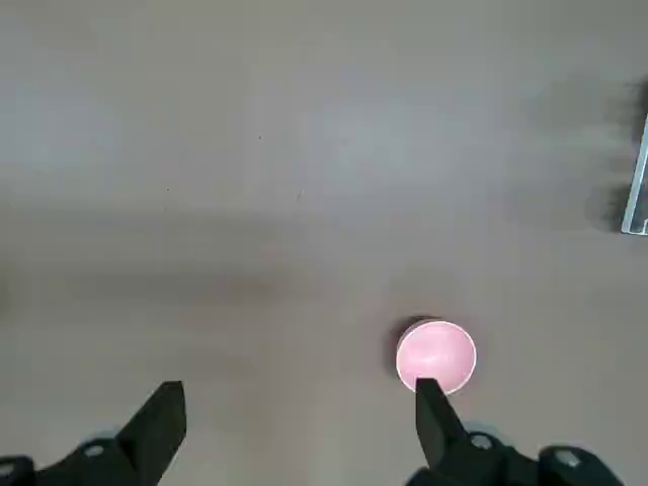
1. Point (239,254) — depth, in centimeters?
58.8 centimeters
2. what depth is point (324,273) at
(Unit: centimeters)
59.7 centimeters
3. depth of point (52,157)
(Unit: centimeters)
55.7 centimeters
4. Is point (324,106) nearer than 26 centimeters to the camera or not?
no
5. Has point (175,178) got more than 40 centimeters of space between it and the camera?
yes
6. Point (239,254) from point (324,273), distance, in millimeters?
131 millimeters
